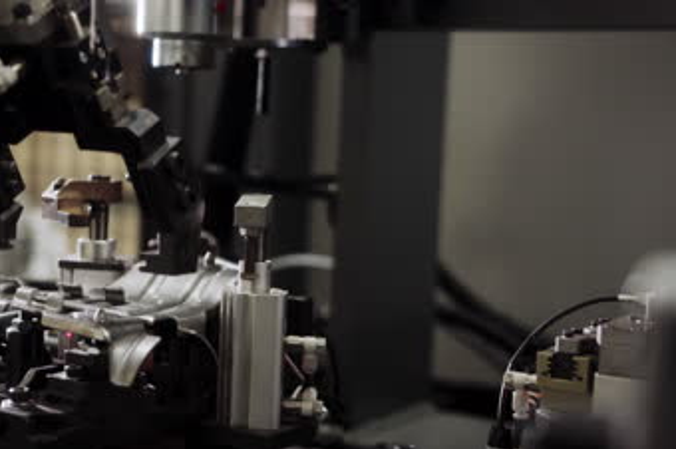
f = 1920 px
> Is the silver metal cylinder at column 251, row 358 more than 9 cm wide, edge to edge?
Nope
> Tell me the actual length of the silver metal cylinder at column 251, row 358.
Around 10 cm
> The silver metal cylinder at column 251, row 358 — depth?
Around 142 cm
